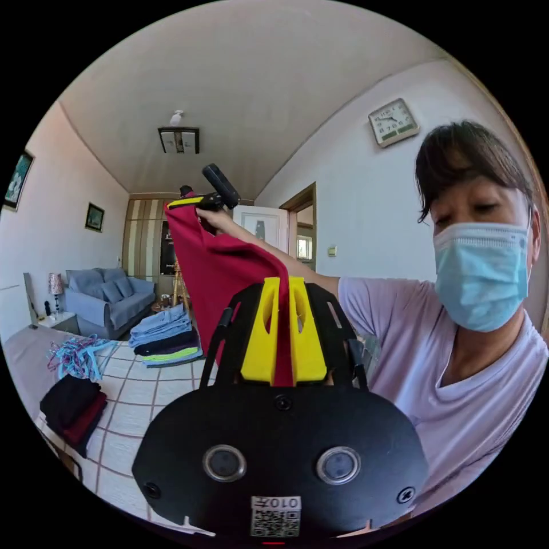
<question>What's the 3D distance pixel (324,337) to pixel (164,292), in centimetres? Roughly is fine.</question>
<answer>around 436 cm</answer>
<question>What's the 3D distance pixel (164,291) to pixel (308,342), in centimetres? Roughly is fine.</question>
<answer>around 436 cm</answer>
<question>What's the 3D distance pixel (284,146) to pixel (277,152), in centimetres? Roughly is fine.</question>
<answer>around 18 cm</answer>
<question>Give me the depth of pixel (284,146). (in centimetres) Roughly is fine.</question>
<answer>around 197 cm</answer>
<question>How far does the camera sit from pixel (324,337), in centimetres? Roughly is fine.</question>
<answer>around 8 cm</answer>
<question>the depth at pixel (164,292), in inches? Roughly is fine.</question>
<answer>around 135 in</answer>
